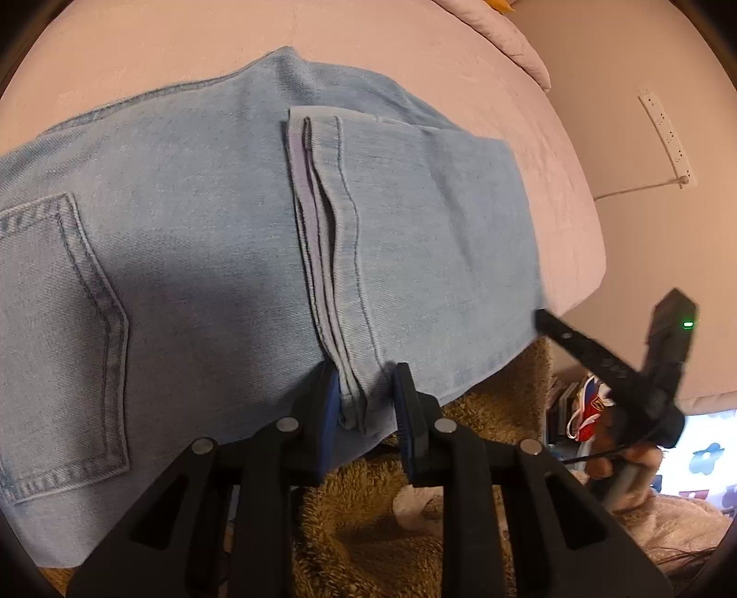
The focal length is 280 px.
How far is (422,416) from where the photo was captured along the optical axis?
8.0 centimetres

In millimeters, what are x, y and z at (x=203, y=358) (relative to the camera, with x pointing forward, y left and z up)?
(83, 56, -19)

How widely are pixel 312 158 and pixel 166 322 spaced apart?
8.5cm

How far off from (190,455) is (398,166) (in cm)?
14.7

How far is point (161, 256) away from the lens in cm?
7.7

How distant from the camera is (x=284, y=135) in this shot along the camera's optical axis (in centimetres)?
10.1

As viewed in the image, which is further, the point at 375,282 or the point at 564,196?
the point at 564,196

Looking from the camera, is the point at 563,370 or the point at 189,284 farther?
the point at 563,370

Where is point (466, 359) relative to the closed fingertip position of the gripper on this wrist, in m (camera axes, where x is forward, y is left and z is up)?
(0.018, -0.055, 0.003)

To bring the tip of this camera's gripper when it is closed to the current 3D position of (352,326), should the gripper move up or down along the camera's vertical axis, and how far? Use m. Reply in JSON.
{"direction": "up", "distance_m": 0.025}

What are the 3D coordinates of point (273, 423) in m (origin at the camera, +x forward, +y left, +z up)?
(0.072, 0.027, -0.035)

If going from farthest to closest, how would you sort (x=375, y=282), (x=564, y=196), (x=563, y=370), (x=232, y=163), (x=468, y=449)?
1. (x=563, y=370)
2. (x=564, y=196)
3. (x=375, y=282)
4. (x=232, y=163)
5. (x=468, y=449)

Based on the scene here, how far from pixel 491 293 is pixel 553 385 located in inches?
46.78

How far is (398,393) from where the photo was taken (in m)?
0.096

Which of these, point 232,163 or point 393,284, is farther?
point 393,284

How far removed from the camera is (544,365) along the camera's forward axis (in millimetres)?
193

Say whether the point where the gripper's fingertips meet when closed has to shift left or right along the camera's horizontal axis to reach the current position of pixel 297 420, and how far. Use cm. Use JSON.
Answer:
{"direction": "left", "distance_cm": 2.0}

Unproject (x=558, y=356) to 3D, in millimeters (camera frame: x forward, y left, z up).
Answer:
(1066, -871, -251)

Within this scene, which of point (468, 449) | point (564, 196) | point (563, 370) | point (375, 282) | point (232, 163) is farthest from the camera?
point (563, 370)

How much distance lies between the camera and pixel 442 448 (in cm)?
7.0

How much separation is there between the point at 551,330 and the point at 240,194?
0.227 m

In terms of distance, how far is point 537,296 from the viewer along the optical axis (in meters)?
0.210

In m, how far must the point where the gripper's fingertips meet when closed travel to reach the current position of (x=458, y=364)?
0.051

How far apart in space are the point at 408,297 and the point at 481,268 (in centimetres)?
6.5

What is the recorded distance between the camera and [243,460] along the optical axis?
0.063 meters

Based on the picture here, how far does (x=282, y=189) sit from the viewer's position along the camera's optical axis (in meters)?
0.102

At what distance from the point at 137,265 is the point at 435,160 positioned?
0.512 feet
